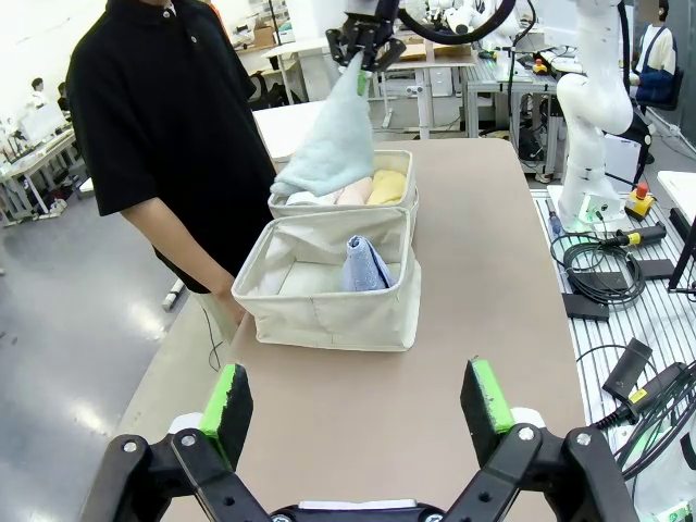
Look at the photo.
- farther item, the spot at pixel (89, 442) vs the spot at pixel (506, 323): the spot at pixel (89, 442)
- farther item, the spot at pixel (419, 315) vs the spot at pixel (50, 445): the spot at pixel (50, 445)
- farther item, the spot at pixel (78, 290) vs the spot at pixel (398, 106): the spot at pixel (398, 106)
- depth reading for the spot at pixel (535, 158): 2.55 meters
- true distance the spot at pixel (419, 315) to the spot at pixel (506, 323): 0.15 meters
